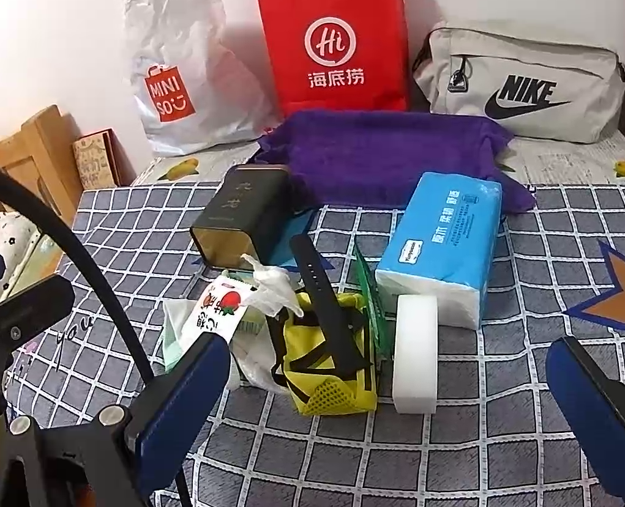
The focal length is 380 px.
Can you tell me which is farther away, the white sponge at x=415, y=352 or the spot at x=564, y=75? the spot at x=564, y=75
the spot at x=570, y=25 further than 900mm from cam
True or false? false
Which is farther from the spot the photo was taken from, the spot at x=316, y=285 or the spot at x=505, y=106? the spot at x=505, y=106
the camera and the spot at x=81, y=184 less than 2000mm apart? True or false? true
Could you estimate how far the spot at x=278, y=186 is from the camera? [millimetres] about 427mm
